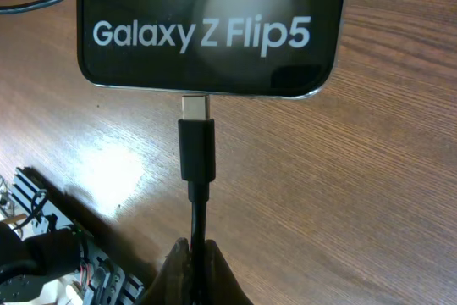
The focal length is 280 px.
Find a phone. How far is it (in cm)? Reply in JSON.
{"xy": [233, 47], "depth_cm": 6.7}
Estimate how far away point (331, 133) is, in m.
0.254
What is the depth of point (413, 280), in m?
0.224
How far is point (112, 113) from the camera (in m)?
0.394
